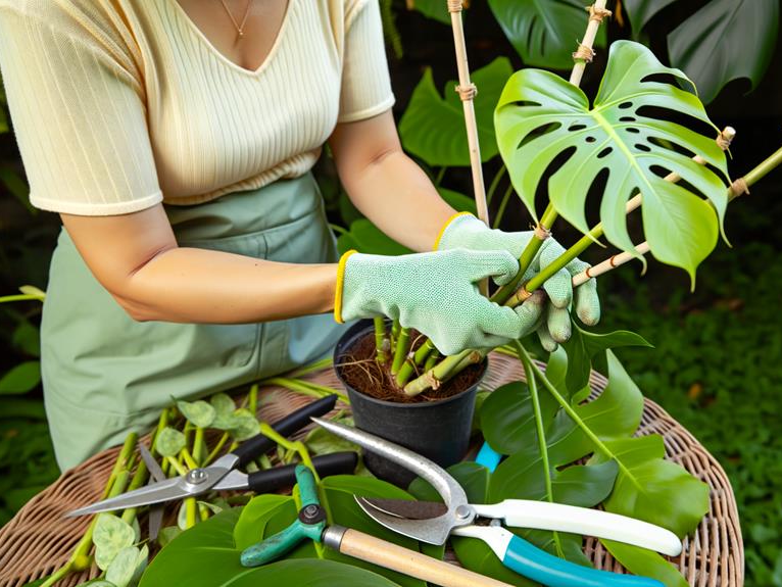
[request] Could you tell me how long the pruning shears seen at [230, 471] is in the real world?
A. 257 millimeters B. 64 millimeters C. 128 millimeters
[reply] A. 257 millimeters
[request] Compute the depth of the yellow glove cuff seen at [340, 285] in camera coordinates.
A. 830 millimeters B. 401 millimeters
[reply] A. 830 millimeters
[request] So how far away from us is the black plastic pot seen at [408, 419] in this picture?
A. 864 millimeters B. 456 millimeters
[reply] A. 864 millimeters
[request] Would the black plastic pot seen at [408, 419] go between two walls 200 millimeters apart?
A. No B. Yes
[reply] B. Yes
